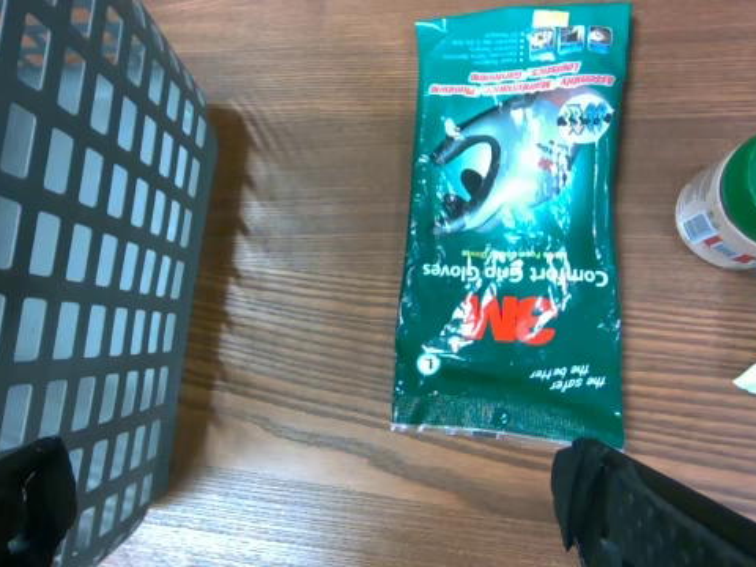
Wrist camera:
If the grey basket located at (13, 202) were picked up and set down at the packet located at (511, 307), it would have traveled across the image to the right.
the packet is the destination; in depth from the camera, the grey basket located at (13, 202) goes farther
The grey basket located at (13, 202) is the target; the vertical direction the packet needs to travel in the image is up.
